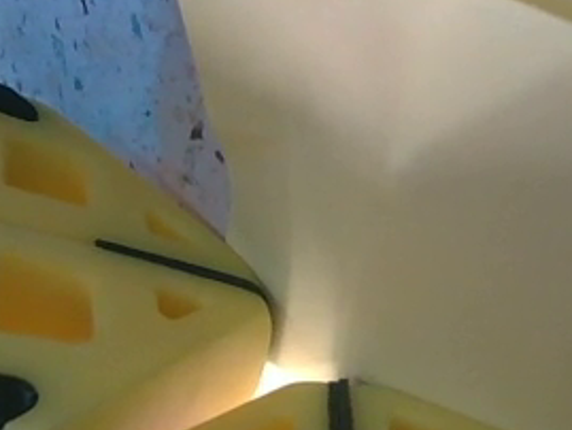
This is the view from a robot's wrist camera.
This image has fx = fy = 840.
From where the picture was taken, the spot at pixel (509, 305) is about 7.0 cm away.
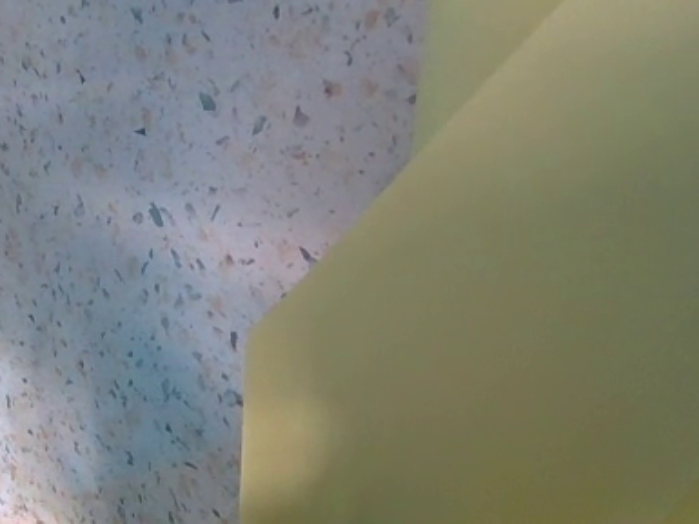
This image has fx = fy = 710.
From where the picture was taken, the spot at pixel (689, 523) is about 7.6 cm away.
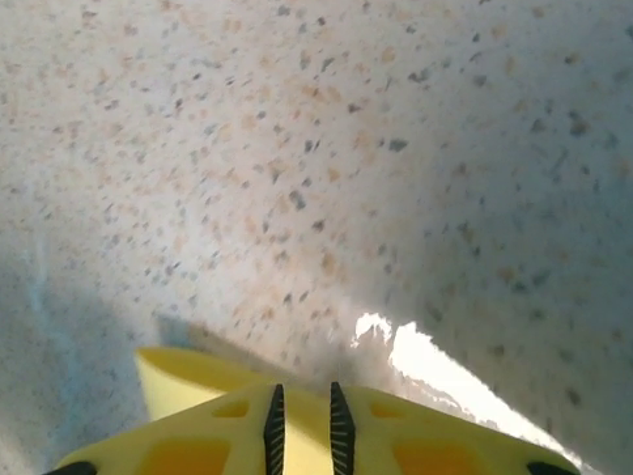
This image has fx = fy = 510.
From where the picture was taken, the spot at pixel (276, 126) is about 11.3 cm away.
